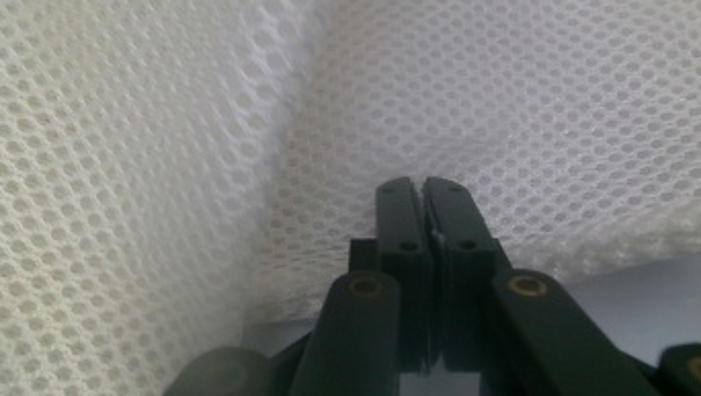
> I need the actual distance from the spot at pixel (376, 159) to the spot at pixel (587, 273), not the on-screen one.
around 6.3 centimeters
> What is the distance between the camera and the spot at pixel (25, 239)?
around 9.9 centimeters
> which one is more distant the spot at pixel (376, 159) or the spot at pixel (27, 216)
the spot at pixel (376, 159)
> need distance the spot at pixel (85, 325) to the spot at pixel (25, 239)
around 2.3 centimeters
